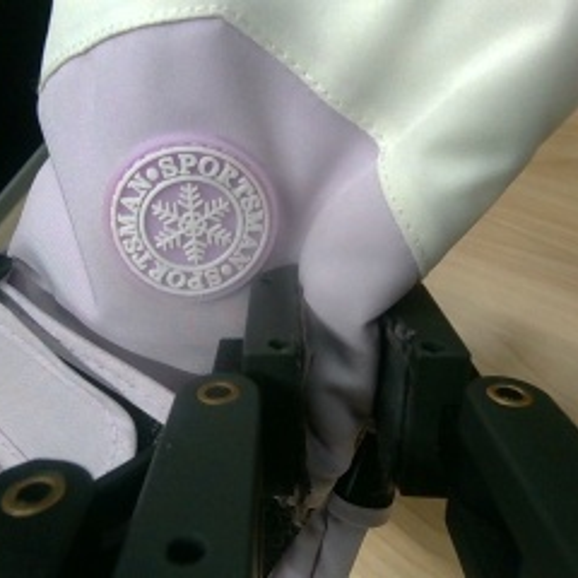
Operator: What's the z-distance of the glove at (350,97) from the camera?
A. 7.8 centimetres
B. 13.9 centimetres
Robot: A. 7.8 centimetres
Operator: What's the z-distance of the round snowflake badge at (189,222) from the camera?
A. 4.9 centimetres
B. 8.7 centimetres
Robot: B. 8.7 centimetres
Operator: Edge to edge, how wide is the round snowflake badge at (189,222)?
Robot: 2.7 centimetres.
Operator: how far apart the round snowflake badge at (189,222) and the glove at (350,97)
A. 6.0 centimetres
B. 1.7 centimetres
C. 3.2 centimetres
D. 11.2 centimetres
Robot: C. 3.2 centimetres
